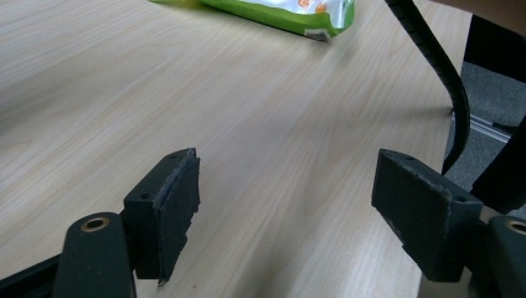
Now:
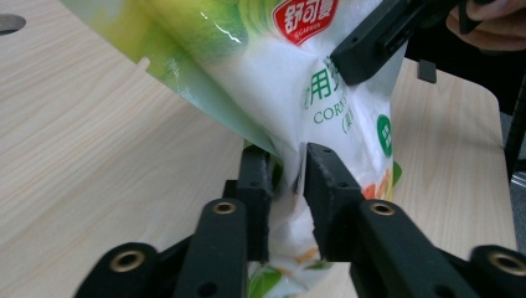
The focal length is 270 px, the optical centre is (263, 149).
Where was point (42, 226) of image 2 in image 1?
[93, 52]
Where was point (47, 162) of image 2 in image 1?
[93, 20]
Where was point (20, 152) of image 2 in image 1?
[73, 13]
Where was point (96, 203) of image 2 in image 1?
[130, 43]
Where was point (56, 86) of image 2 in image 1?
out of view
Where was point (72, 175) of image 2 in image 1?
[112, 28]
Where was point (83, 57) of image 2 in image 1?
out of view
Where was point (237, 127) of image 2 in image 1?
out of view
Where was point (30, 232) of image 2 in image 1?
[85, 54]
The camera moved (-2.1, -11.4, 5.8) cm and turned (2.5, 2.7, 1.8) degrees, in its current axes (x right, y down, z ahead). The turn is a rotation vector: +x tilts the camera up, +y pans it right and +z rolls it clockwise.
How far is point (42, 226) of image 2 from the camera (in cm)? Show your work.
In image 1: (93, 52)
Lens distortion: small
Corrected for the turn = (93, 52) rotated by (-2.5, -2.7, -1.8) degrees = (74, 68)
Parallax in y = 68 − 226 = -158 px
Pixels from centre = 68 − 149 = -81 px
Depth = (focal length × move down − pixels from centre × move ahead) / parallax = (270 × (-11.4) − (-81) × 5.8) / (-158) = (-3078 − (-469.8)) / (-158) = -2608.2 / (-158) = 16.5 cm
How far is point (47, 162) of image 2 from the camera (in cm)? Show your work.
In image 1: (93, 20)
Lens distortion: small
Corrected for the turn = (93, 20) rotated by (-2.5, -2.7, -1.8) degrees = (74, 36)
Parallax in y = 36 − 162 = -126 px
Pixels from centre = 36 − 149 = -113 px
Depth = (focal length × move down − pixels from centre × move ahead) / parallax = (270 × (-11.4) − (-113) × 5.8) / (-126) = (-3078 − (-655.4)) / (-126) = -2422.6 / (-126) = 19.2 cm
